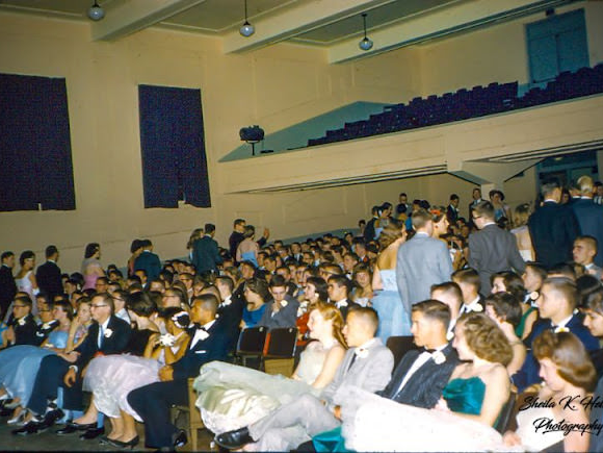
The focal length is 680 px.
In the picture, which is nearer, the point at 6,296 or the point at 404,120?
the point at 6,296

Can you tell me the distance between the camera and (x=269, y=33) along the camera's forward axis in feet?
44.2

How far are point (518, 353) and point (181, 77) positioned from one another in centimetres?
1132

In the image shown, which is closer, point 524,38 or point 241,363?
point 241,363

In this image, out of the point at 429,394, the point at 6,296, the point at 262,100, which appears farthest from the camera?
the point at 262,100

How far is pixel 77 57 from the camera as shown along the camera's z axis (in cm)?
1258

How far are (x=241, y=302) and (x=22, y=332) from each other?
226 cm

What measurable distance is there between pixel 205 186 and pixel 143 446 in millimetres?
9274

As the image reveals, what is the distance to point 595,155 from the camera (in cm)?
1443

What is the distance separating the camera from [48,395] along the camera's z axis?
19.2 feet

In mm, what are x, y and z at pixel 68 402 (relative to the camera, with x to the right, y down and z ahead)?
(-1985, 1494, 5773)

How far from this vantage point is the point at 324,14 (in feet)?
40.1

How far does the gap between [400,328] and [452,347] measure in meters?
1.50

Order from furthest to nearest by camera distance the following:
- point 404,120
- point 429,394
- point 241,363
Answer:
point 404,120, point 241,363, point 429,394

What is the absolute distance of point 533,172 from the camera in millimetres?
15654

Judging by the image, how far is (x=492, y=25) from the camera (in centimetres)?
1664

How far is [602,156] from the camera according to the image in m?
14.1

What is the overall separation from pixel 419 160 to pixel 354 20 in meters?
5.10

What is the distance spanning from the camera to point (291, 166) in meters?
12.7

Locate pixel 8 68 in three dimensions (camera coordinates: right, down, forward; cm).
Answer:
(-506, -273, 1175)

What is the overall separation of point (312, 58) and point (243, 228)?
23.0 ft

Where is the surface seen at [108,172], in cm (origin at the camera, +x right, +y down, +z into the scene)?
(-367, -103, 1293)

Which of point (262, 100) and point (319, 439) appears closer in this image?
point (319, 439)
